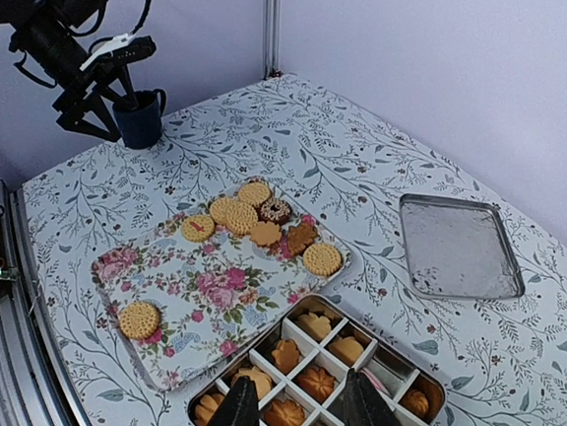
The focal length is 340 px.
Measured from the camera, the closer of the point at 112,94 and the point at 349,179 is the point at 112,94.
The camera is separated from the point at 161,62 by 0.67 m.
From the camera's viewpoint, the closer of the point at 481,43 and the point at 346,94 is the point at 481,43.
